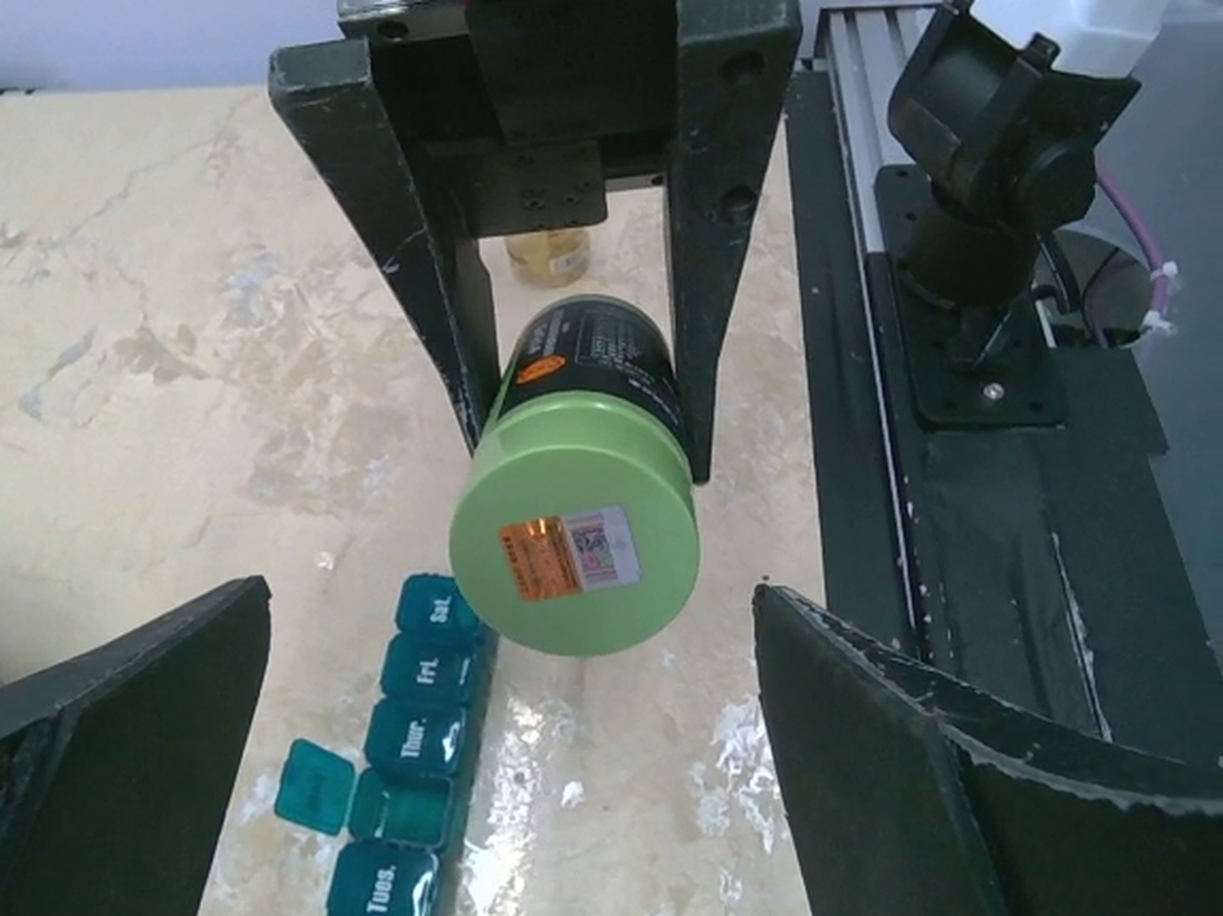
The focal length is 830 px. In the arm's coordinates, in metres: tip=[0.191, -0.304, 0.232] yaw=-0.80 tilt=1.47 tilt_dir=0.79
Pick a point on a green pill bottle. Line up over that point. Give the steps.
Green pill bottle: at (576, 557)
Going straight down, the gripper lands at: (609, 857)
Gap right in the image ≈ 0.011 m, ignoring height (the point only appears left of the landing spot because of the viewpoint)
Gap up in the image ≈ 0.014 m
Image right, in the arm's axes = (cos(yaw), sin(yaw)) = (cos(-0.80), sin(-0.80)) = (0.697, -0.717)
Image up, in the arm's axes = (-sin(yaw), cos(yaw)) = (0.717, 0.697)
Move = gap right × image right + gap up × image up = 0.011 × (0.697, -0.717) + 0.014 × (0.717, 0.697) = (0.018, 0.002) m
Goal = tip + move = (0.191, -0.304) + (0.018, 0.002) = (0.209, -0.302) m
Distance to move = √(0.018² + 0.002²) = 0.018 m
Lined up already (within 0.02 m)? 0.018 < 0.02, so yes
